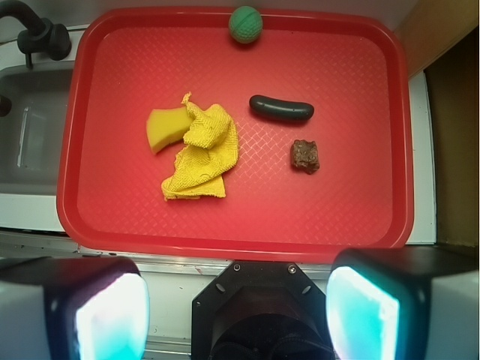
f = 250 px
> If a sheet slid horizontally across the camera's lens and covered the green ball located at x=247, y=24 before the sponge located at x=166, y=130, which side did it come in from, left or right?
right
> Suppose the sponge located at x=166, y=130 and a cup placed at the exact middle of the image trade positions. Which way does the sponge located at x=166, y=130 travel, right or left?
right
